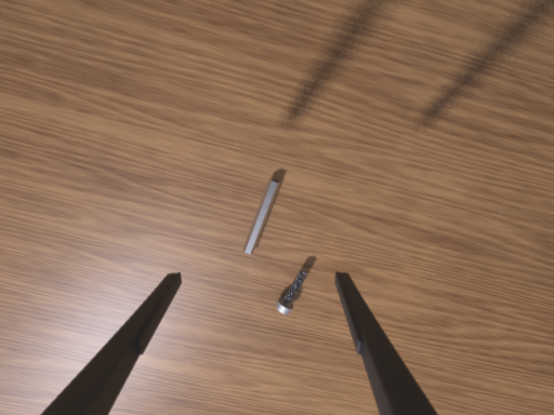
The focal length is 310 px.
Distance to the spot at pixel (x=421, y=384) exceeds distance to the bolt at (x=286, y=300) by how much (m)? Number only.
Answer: 0.031
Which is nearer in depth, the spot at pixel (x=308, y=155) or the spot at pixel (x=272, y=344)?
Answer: spot at pixel (x=308, y=155)
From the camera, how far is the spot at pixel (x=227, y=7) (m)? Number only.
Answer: 0.158
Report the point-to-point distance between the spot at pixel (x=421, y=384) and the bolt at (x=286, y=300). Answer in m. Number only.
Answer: 0.132
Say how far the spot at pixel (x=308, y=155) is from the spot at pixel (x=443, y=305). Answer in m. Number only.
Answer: 0.142
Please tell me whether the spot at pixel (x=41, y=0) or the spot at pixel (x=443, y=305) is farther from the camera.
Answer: spot at pixel (x=443, y=305)
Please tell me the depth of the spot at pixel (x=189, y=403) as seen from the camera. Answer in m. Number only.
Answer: 0.244
